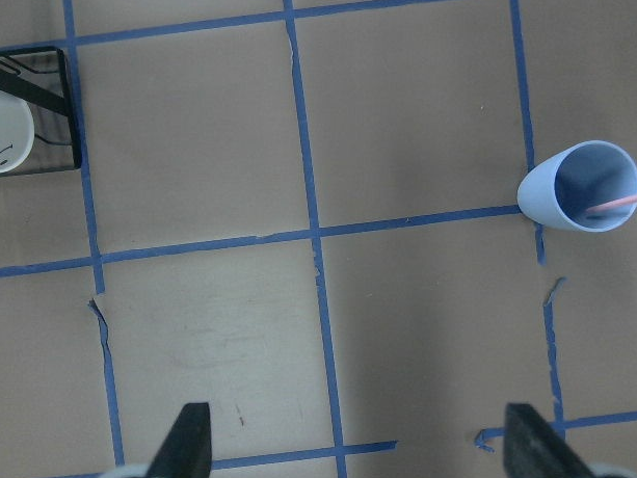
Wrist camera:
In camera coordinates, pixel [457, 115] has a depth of 0.52m.
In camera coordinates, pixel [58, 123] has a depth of 0.52m.
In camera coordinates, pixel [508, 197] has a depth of 0.52m.
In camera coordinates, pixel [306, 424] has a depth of 0.53m.
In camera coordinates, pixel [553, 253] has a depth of 0.52m.
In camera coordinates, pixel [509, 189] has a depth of 0.52m.
